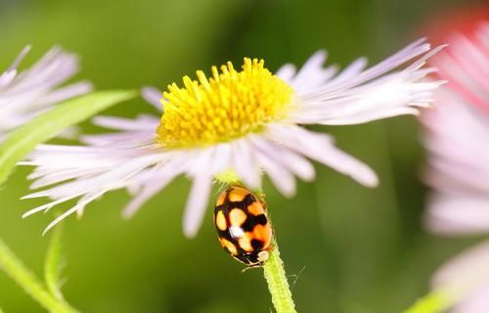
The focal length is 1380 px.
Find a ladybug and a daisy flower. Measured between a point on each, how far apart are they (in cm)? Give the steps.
Ladybug: at (243, 226), depth ≈ 7.7 cm
Daisy flower: at (235, 131), depth ≈ 8.4 cm
Gap across the image ≈ 0.5 cm
Depth gap = 8.4 − 7.7 = 0.7 cm
Distance = √(gap across the image² + depth gap²) = √(0.5² + 0.7²) = 0.9 cm
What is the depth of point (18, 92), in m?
0.087
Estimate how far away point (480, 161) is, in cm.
6.9
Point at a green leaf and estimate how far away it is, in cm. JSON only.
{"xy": [54, 264], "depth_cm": 7.5}
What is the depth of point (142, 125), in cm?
9.7
